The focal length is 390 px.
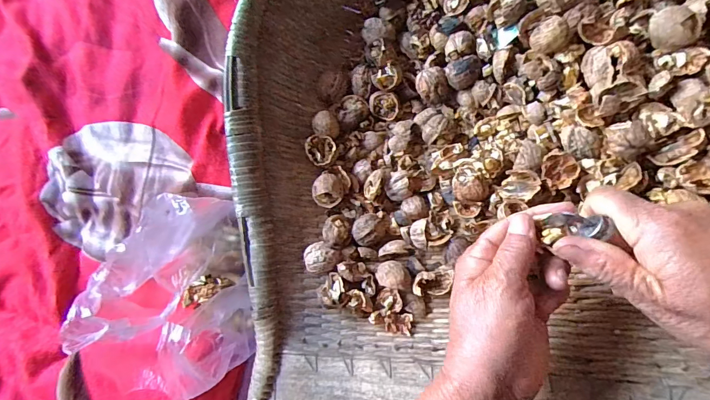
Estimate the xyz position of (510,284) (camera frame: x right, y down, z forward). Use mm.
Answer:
(92, 50, 226)

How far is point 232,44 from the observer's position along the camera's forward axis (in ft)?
1.251

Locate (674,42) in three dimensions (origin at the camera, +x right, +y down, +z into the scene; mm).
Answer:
(244, -120, 295)

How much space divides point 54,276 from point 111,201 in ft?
0.417

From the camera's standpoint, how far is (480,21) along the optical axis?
38.3 cm

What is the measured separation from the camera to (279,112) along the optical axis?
0.407 metres

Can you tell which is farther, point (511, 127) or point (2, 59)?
point (2, 59)

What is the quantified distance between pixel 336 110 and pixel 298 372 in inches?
10.81

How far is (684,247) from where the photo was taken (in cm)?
19.0

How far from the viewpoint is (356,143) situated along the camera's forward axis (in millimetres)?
420

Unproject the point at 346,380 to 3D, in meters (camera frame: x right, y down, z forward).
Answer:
(-0.007, 0.161, 0.340)

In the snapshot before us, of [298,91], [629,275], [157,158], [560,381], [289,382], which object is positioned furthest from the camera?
[157,158]

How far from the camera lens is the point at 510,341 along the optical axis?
0.216 metres

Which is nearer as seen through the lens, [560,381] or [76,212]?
[560,381]

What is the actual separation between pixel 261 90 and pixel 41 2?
15.33 inches

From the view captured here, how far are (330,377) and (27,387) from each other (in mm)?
458

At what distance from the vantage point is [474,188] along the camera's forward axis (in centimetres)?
34.8

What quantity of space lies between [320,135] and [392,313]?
19.2 cm

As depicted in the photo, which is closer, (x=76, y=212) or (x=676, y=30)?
(x=676, y=30)

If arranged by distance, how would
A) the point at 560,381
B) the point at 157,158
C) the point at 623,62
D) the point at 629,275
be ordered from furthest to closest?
the point at 157,158, the point at 623,62, the point at 560,381, the point at 629,275

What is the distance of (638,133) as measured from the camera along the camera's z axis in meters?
0.277

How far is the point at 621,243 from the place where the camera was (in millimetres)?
215

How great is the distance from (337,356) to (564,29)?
1.123ft
